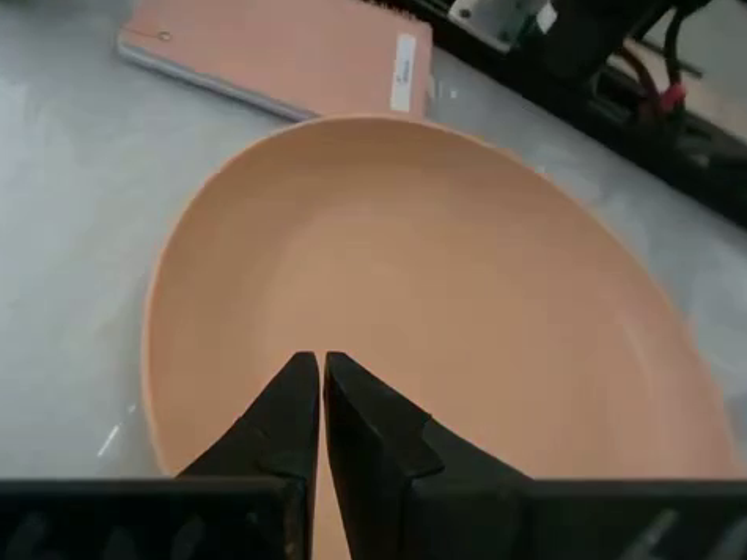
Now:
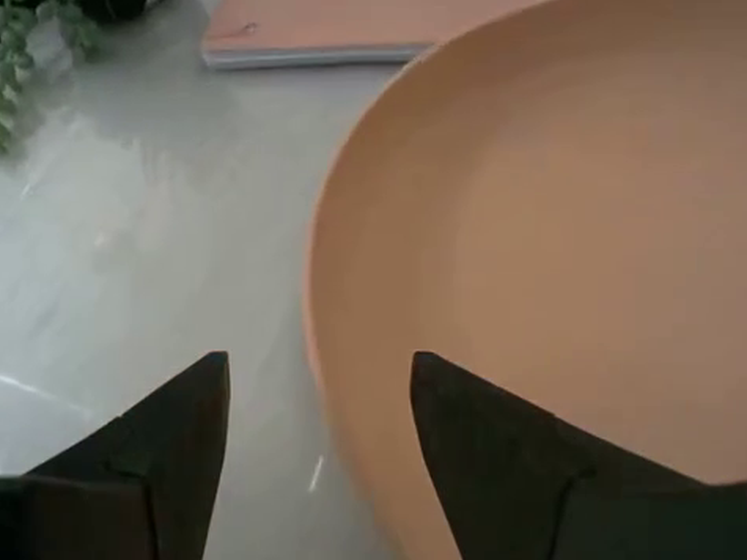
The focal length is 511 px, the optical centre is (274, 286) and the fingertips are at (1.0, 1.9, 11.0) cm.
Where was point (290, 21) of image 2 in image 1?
[201, 44]
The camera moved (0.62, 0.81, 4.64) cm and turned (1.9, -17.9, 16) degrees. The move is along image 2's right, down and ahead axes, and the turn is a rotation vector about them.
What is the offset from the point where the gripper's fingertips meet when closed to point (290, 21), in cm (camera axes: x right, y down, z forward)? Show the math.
Same point in image 1: (201, 44)
Lens distortion: small
Without the rotation = (201, 44) rotated by (-1.9, 17.9, -16) degrees = (300, 74)
Disparity in y = 74 - 21 = 53 px
Pixels from centre = 74 - 286 = -212 px
Depth = (focal length * move down - pixels from centre * move ahead) / disparity = (511 * 0.81 - (-212) * 4.64) / 53 = (413.91 - (-983.68)) / 53 = 1397.59 / 53 = 26.4 cm
Right of the camera = (x - centre x) * depth / focal length = (290 - 274) * 26.4 / 511 = 0.8 cm
Down from the camera = (y - centre y) * depth / focal length = (21 - 286) * 26.4 / 511 = -13.7 cm
Offset = (right, down, depth) - fingertips = (0.8, -13.7, 26.4) - (1.0, 1.9, 11.0) = (-0.2, -15.6, 15.4) cm
Is that point where the fingertips would close? no
